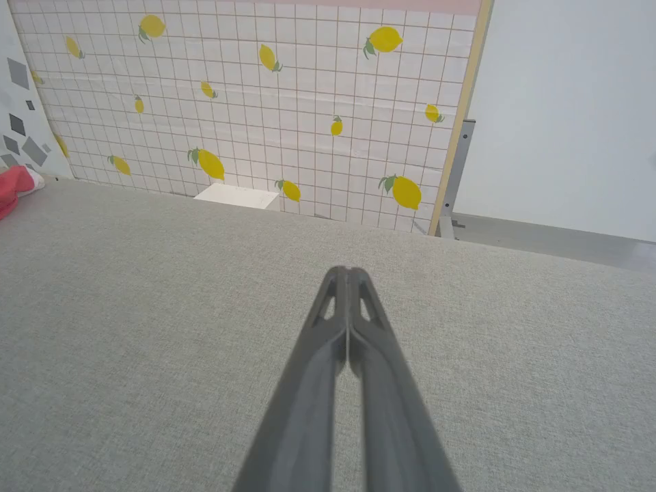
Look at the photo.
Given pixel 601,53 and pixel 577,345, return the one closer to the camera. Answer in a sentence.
In the comparison between pixel 601,53 and pixel 577,345, the closer to the camera is pixel 577,345.

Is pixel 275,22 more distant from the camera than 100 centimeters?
no

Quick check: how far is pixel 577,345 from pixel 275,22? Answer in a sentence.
Measured point to point, pixel 577,345 and pixel 275,22 are 85.5 centimeters apart.

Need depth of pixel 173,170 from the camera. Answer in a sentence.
Measured from the camera, pixel 173,170 is 108.4 centimeters away.

